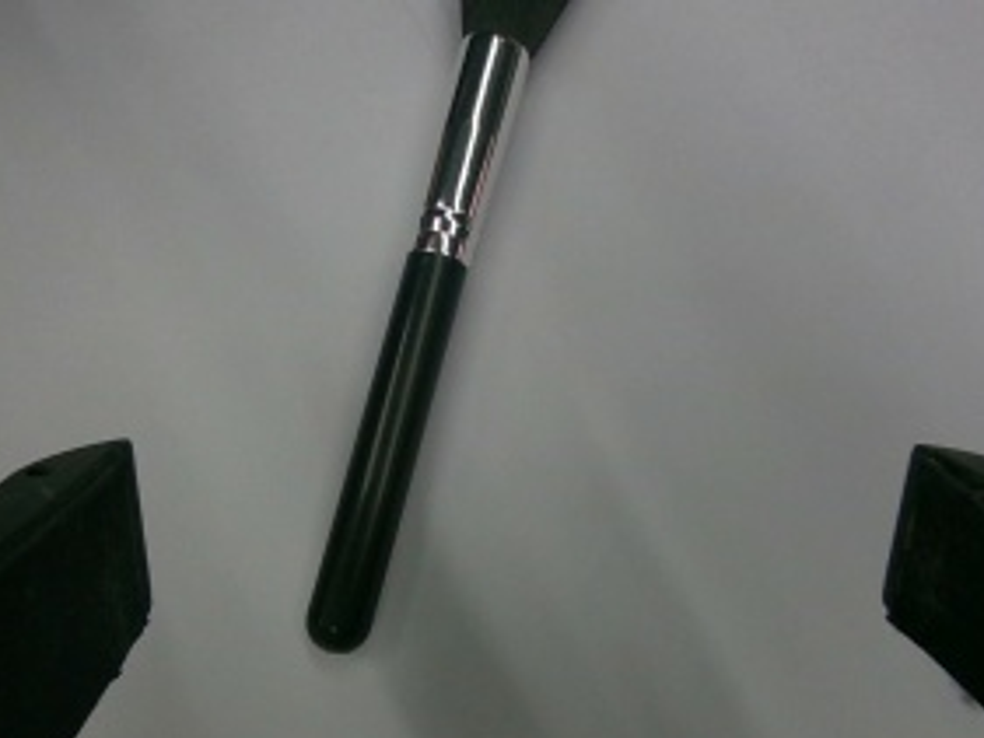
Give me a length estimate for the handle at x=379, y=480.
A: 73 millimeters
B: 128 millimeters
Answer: A
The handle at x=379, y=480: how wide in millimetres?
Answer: 11 millimeters
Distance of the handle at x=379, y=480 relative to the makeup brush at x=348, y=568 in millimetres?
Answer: 16 millimeters
